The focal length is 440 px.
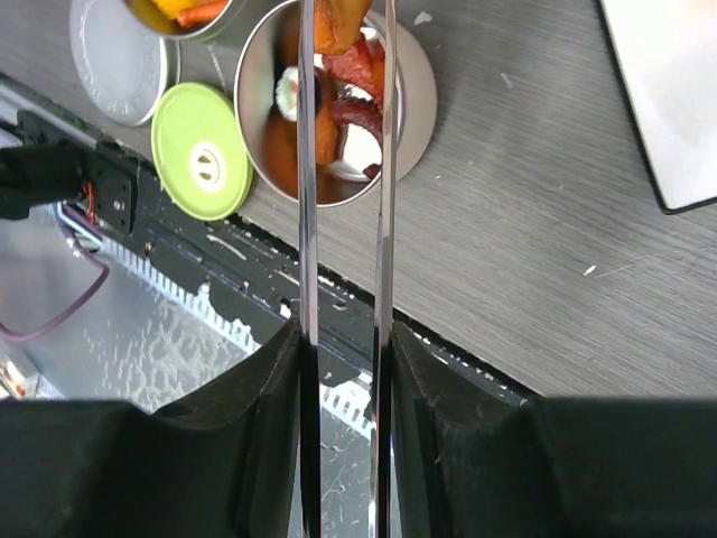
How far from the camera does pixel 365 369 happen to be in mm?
378

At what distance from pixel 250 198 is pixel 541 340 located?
25.7cm

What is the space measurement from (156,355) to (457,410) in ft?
1.835

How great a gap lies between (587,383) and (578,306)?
5.6cm

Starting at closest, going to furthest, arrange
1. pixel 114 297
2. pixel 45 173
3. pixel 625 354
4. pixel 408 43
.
1. pixel 408 43
2. pixel 625 354
3. pixel 45 173
4. pixel 114 297

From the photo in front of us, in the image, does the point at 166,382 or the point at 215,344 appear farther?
the point at 166,382

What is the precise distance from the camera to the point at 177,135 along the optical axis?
0.384 meters

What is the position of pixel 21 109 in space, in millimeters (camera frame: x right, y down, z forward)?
(-383, -191, 504)

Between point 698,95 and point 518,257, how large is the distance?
4.80 inches

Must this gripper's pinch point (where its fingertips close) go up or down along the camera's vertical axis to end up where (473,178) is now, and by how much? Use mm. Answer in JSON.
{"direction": "up", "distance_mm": 79}

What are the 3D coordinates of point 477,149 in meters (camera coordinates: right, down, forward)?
(0.079, -0.078, 0.276)

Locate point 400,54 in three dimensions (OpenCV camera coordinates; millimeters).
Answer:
(25, -116, 231)

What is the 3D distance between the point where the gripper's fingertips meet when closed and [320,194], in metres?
0.162

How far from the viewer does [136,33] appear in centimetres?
36.6

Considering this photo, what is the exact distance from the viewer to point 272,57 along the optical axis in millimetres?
279

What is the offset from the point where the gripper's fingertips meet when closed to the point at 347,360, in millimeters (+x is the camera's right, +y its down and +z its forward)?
(-2, 57, 235)

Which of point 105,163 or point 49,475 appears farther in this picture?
point 105,163

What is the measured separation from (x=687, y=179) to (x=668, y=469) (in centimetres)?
23.3

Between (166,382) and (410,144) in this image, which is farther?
(166,382)

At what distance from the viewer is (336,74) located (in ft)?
0.921

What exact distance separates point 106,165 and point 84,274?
0.179 meters

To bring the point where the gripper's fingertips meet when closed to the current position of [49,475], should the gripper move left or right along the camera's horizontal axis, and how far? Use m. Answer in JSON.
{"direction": "left", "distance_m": 0.020}

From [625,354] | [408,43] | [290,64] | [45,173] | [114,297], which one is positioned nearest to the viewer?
[408,43]

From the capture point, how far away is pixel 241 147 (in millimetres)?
352

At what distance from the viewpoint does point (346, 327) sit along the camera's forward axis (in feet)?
1.233

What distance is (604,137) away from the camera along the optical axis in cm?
24.1

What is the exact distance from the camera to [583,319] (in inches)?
10.96
